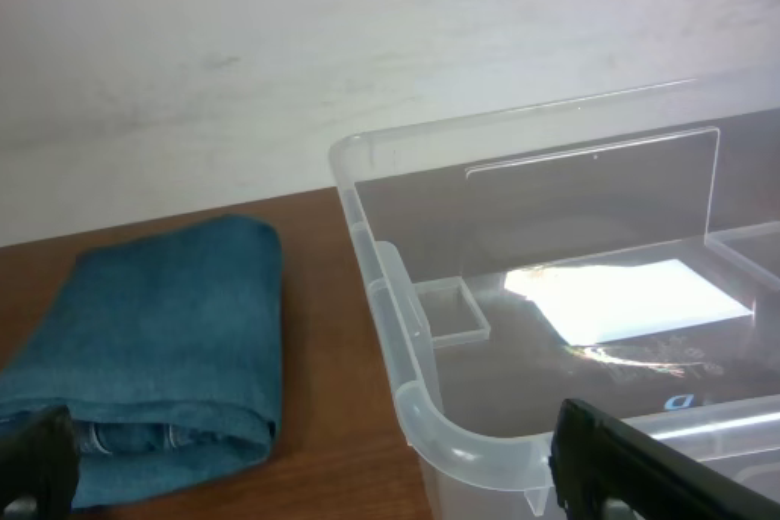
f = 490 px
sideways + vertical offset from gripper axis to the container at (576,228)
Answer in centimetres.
Right: 20.6 cm, then down: 8.1 cm
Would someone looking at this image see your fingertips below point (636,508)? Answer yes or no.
No
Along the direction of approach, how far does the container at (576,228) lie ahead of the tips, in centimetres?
29.2 cm
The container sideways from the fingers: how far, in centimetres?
Right: 20.6 cm
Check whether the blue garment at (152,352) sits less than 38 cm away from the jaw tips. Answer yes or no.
Yes
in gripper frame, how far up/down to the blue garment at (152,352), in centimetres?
Down: 12.4 cm
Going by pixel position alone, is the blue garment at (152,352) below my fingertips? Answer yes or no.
No
